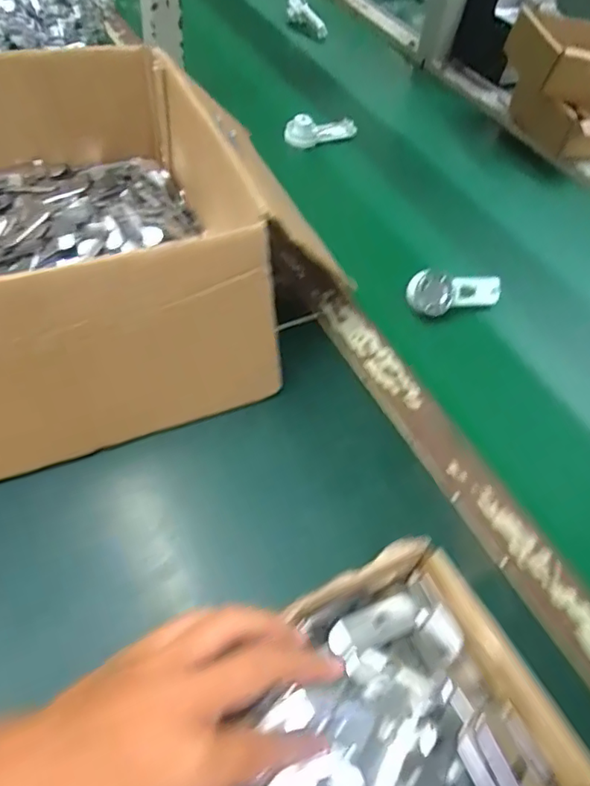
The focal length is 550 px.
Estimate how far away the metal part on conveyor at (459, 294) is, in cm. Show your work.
Endpoints: (405, 290), (498, 301)
Real size ≈ 8.8 cm
Size in pixels = √((498 − 405)² + (301 − 290)²) = 94 px
Distance from the camera = focal length × real size ÷ size in pixels = 550 × 8.8 ÷ 94 = 51.5 cm
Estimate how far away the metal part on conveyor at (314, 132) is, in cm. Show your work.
Endpoints: (284, 128), (355, 135)
Real size ≈ 8.9 cm
Size in pixels = √((355 − 284)² + (135 − 128)²) = 71 px
Distance from the camera = focal length × real size ÷ size in pixels = 550 × 8.9 ÷ 71 = 68.9 cm
